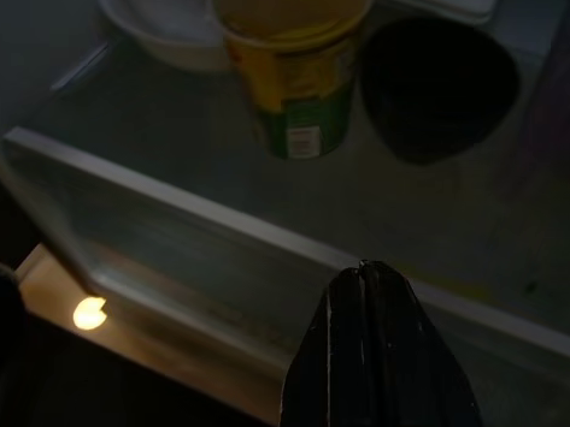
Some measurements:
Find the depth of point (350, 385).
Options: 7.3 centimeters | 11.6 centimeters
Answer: 7.3 centimeters
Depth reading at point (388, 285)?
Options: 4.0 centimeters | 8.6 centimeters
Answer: 8.6 centimeters
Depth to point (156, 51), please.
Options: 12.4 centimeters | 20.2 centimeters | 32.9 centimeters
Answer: 32.9 centimeters
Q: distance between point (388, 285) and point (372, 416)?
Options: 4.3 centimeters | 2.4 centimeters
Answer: 2.4 centimeters
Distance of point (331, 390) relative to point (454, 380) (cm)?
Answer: 1.9 centimeters
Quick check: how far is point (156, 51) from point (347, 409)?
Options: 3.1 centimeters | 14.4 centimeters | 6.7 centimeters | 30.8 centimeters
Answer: 30.8 centimeters
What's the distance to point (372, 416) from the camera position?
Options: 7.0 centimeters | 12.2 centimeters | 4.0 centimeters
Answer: 7.0 centimeters
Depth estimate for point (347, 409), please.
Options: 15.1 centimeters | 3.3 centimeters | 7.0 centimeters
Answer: 7.0 centimeters
